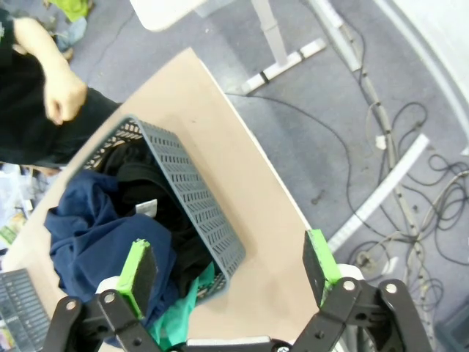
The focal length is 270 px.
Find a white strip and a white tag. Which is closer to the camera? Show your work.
White strip: at (398, 172), depth ≈ 112.2 cm
White tag: at (149, 207), depth ≈ 36.3 cm
Comparison: 36.3 < 112.2
Closer: white tag
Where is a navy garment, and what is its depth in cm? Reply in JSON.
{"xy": [91, 238], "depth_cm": 27.0}
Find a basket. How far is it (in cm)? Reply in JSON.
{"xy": [214, 229], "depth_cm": 39.2}
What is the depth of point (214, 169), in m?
0.473
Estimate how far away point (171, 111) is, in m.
0.495
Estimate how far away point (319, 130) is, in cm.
124.4
